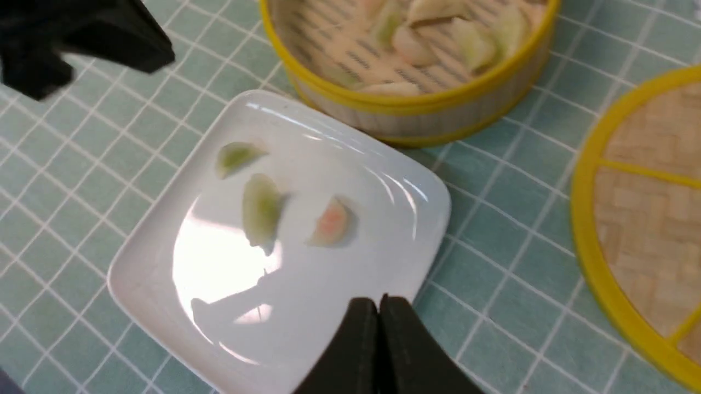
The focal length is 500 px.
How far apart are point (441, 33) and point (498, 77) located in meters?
0.090

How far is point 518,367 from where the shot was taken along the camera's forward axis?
0.365 metres

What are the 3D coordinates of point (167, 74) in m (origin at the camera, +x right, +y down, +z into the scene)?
(-0.200, -0.136, 0.515)

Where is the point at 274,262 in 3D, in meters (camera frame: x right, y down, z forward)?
(-0.074, 0.048, 0.421)

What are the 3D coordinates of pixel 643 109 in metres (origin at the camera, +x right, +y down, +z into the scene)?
(0.224, -0.077, 0.396)

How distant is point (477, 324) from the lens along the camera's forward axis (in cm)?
37.9

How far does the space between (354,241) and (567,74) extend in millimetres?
237

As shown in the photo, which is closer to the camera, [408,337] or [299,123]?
[408,337]

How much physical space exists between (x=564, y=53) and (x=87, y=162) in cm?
46.5

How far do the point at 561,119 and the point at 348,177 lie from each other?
7.37 inches

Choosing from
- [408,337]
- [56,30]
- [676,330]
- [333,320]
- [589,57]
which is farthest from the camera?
[589,57]

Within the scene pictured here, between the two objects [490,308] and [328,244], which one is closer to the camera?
[490,308]

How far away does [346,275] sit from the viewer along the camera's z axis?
40.6 cm

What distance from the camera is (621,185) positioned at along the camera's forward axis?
14.80 inches

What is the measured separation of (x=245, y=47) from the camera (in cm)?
50.8

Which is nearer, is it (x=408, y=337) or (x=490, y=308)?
(x=408, y=337)

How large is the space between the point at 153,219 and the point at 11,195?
17.4 centimetres

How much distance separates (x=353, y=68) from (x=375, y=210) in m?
0.133

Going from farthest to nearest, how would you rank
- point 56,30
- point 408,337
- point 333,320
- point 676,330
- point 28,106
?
point 28,106 > point 333,320 > point 676,330 > point 56,30 > point 408,337

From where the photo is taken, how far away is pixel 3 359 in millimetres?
441

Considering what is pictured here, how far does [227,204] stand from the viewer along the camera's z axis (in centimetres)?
44.7

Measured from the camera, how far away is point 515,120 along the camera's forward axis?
42.9cm

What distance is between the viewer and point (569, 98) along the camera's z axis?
42.9cm
